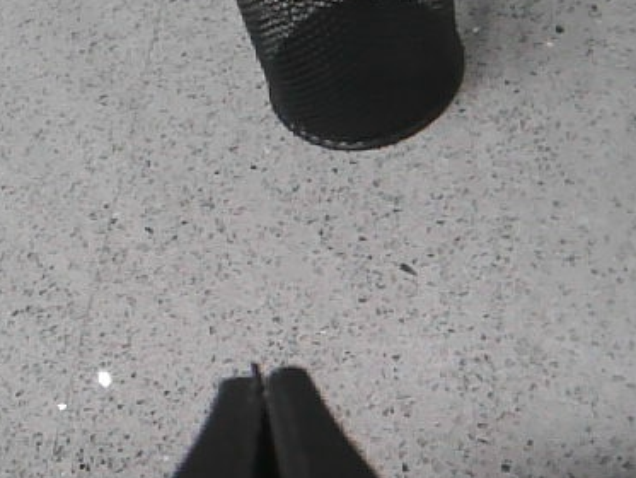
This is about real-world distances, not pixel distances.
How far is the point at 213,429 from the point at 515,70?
0.889ft

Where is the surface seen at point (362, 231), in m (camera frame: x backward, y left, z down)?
(-0.312, -0.016, -0.003)

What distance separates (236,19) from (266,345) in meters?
0.164

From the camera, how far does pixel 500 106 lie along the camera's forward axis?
0.328 m

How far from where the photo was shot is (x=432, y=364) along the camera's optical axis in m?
0.281

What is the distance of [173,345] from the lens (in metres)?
0.304

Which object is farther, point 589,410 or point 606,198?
point 606,198

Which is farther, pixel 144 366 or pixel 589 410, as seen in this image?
pixel 144 366

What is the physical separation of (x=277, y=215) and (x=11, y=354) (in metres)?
0.115

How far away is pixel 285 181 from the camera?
33.1 centimetres

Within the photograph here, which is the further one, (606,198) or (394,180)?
(394,180)

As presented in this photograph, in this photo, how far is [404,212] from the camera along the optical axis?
313 millimetres

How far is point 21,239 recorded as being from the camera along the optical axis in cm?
34.2

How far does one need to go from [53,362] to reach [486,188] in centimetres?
17.3

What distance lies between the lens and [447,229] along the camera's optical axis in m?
0.306

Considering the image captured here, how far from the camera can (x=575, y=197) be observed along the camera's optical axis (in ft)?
0.991

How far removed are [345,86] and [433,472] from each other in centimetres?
13.6

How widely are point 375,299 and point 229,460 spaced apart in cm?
21.1

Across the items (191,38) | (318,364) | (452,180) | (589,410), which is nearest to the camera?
(589,410)

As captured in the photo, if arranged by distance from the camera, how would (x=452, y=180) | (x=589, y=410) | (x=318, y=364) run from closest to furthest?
(x=589, y=410)
(x=318, y=364)
(x=452, y=180)

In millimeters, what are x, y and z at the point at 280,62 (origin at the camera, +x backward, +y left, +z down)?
(-299, 14, -64)

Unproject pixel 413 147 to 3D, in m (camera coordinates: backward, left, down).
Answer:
(-0.327, -0.037, -0.036)

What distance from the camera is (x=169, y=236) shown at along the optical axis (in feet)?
1.080
